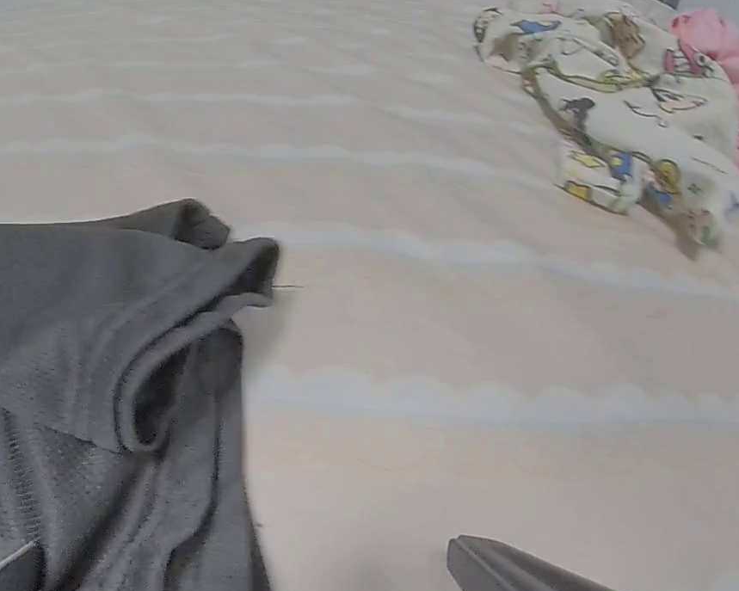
Based on this photo, what's the distance between the spot at pixel (28, 181) and the spot at pixel (567, 484), in centimeters? Round it.
28
How much distance separates the camera from the spot at pixel (28, 181), in centimeters? Round it.
19
I want to know how far the spot at pixel (567, 484) is from the camera. I need it in centimeters. Round it.
14
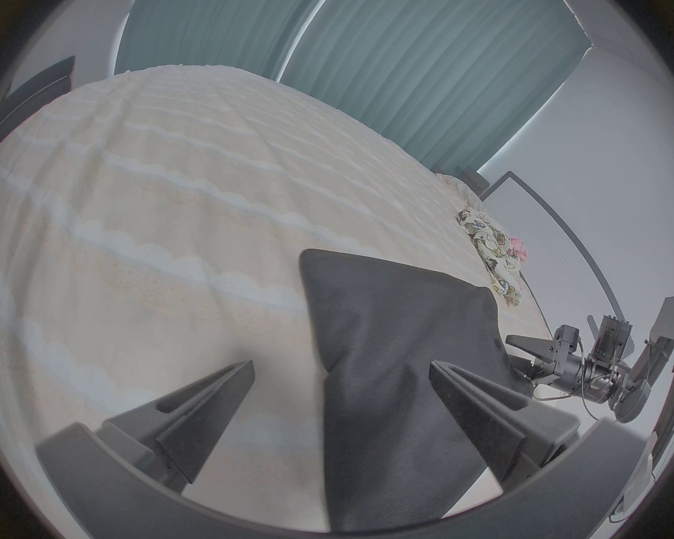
Based on this photo, what's the distance between the spot at pixel (248, 255) and the spot at pixel (219, 307), in centimeters? Round it.
4
How much distance separates the camera from the spot at pixel (248, 255), in centimeters? Round it.
12
I want to know how far the spot at pixel (416, 379) is from the camera. I need it in centimeters. Round it.
10
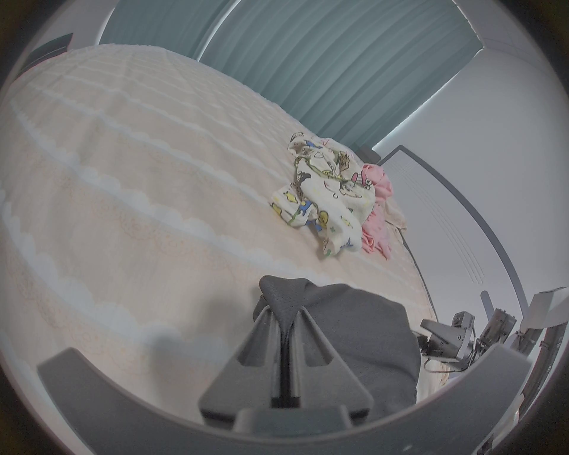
Based on this photo, what's the distance between the spot at pixel (302, 120) and the spot at pixel (238, 339), in centimeters? Round it.
155
How much distance separates the camera from the spot at pixel (238, 339), in centimeters? Round it.
9
I want to know how far the spot at pixel (175, 277) is from the camera. I need it in centimeters. Round it.
8
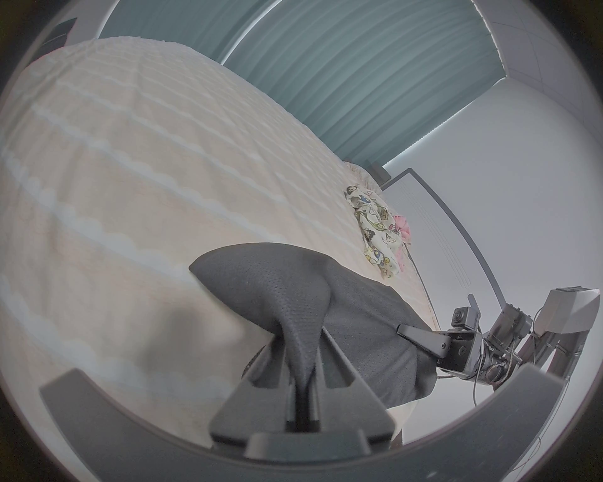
Based on this photo, what's the distance between the spot at pixel (295, 167) and the spot at pixel (209, 265), in centimeters? Round it.
34
How much distance separates the camera from the spot at pixel (221, 331), in centimeters? Round it.
10
I want to know how far the spot at pixel (159, 252) is from the camera. I need it in centimeters. Round it.
9
